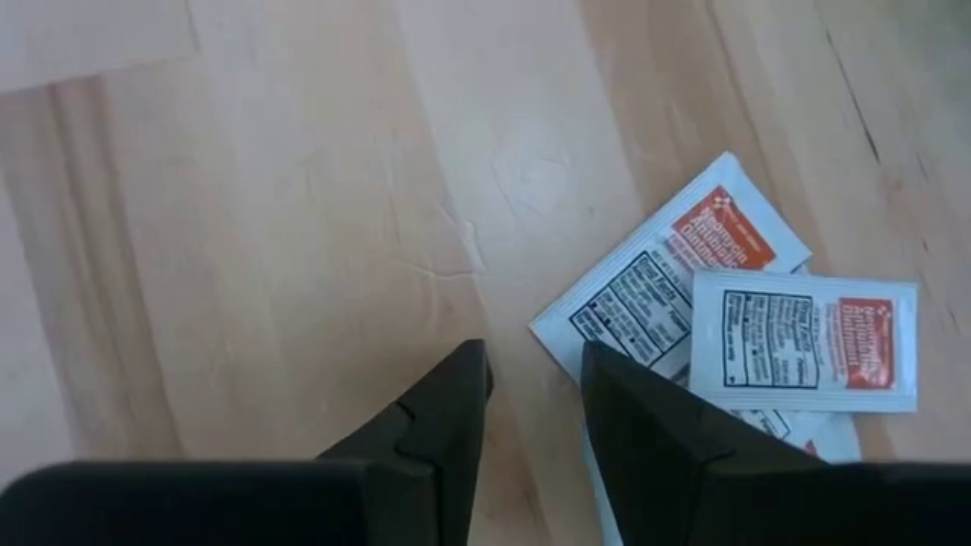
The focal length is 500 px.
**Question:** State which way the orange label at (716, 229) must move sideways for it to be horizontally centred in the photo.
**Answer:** left

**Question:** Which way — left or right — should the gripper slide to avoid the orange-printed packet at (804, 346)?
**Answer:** left

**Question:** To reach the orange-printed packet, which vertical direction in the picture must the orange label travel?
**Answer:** down

